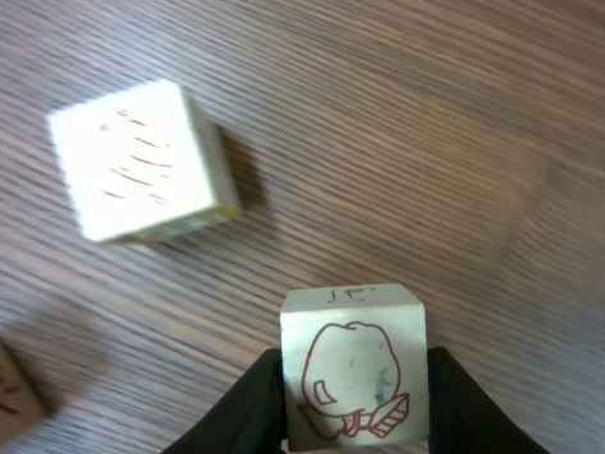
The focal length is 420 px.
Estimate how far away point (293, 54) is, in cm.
12.6
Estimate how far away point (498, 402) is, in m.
0.13
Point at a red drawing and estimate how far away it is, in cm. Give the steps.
Position in the image: (353, 403)
Edges: (303, 381), (401, 379)
Apparent size = sqrt((401 - 303)^2 + (381 - 379)^2) = 98 px
Actual size: about 2.0 cm
Depth = focal length * actual size / apparent size = 420 * 2.0 / 98 = 8.6 cm
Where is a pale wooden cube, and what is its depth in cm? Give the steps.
Position in the image: (353, 327)
Edges: (283, 371), (425, 362)
Apparent size = sqrt((425 - 283)^2 + (371 - 362)^2) = 142 px
Actual size: about 2.9 cm
Depth = focal length * actual size / apparent size = 420 * 2.9 / 142 = 8.6 cm
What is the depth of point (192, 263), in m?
0.12
